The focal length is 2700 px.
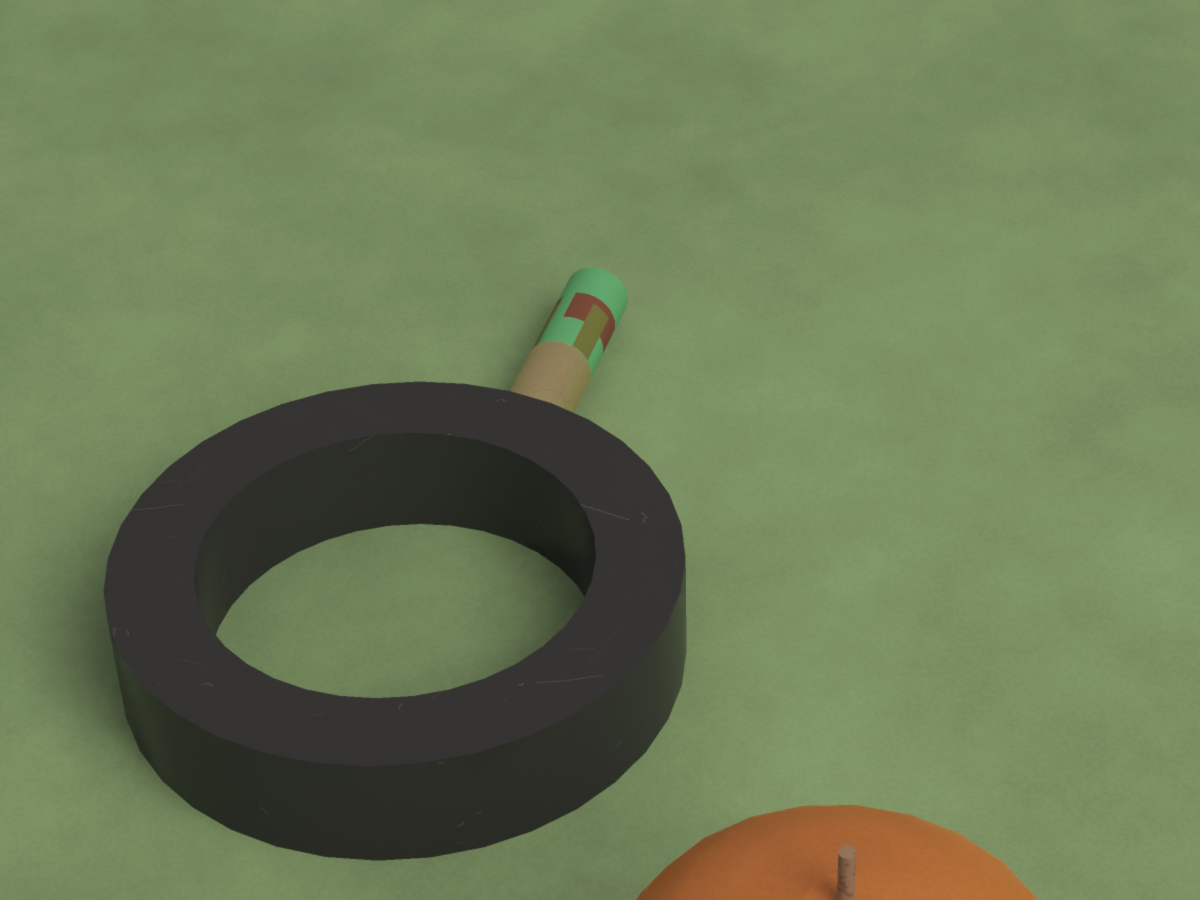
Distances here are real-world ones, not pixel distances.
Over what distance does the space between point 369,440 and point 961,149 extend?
0.635ft

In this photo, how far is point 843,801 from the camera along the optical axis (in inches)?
19.38

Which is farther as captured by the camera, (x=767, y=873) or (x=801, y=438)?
(x=801, y=438)

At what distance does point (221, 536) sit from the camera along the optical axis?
1.729 feet

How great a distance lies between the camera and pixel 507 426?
1.778 feet

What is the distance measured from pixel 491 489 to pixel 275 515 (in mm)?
44

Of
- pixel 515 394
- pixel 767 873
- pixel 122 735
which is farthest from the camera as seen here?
pixel 515 394

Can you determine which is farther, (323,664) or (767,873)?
(323,664)

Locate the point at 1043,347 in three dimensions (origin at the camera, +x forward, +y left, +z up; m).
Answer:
(0.597, -0.098, 0.023)

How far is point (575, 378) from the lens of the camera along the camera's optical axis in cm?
57.5

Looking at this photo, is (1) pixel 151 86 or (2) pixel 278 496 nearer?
(2) pixel 278 496

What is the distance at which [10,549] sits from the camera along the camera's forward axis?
1.817 feet

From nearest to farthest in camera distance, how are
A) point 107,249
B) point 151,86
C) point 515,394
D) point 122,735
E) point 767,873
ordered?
1. point 767,873
2. point 122,735
3. point 515,394
4. point 107,249
5. point 151,86

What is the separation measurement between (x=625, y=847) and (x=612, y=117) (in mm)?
246

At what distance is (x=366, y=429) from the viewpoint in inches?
21.36

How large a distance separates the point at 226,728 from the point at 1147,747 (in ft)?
0.555

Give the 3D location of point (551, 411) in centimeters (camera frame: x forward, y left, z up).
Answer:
(54.5, 1.0, 0.8)

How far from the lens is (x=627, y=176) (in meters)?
0.656

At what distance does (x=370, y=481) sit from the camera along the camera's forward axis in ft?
1.798

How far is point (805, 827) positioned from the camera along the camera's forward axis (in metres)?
0.395

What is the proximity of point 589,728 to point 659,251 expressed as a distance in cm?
17.6

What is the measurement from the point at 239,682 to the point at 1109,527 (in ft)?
0.596

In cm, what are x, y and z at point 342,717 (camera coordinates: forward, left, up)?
(47.9, 4.6, -4.7)
